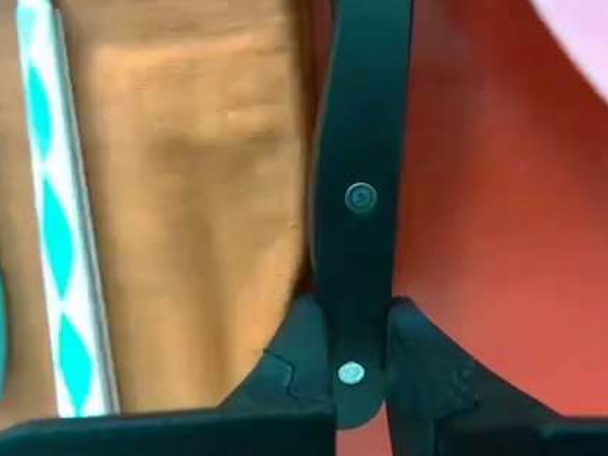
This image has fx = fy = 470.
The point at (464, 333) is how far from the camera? 12.2 centimeters
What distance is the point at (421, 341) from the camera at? 8.1 centimeters
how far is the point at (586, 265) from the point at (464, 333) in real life 3.5 centimeters
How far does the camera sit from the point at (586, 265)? 11.3 centimeters
